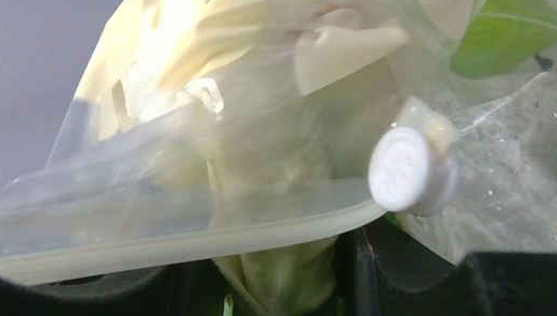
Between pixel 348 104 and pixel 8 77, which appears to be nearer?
pixel 348 104

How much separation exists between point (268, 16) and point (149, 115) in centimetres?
3.7

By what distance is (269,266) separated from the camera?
0.347 ft

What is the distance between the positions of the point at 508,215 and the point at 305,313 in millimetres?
229

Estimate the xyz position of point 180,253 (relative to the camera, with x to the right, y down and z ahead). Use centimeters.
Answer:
(-1.8, 1.7, 8.8)

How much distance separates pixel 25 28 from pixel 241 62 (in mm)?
455

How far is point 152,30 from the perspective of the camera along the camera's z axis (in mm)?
108

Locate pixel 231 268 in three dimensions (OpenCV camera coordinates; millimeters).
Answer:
(-10, 25, 108)

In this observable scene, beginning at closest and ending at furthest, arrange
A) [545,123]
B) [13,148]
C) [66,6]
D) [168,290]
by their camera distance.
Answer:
[168,290] → [545,123] → [66,6] → [13,148]

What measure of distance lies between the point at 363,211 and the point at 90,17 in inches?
18.64

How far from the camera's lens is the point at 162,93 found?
4.29 inches

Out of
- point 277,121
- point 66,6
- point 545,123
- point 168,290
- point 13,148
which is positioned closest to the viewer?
point 168,290

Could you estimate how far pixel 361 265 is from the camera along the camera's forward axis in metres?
0.09

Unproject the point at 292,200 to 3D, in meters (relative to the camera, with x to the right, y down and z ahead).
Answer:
(0.003, 0.009, 0.103)

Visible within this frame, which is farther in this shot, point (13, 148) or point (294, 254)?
point (13, 148)

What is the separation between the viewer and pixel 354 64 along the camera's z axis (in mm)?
104

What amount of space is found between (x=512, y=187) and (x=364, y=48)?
22.4 cm

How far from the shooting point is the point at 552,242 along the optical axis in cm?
27.0

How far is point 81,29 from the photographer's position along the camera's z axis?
0.50 meters

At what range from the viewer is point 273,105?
0.329 feet

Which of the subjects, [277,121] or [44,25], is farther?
[44,25]

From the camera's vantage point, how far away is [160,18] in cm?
10.7

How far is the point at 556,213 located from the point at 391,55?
8.37 inches
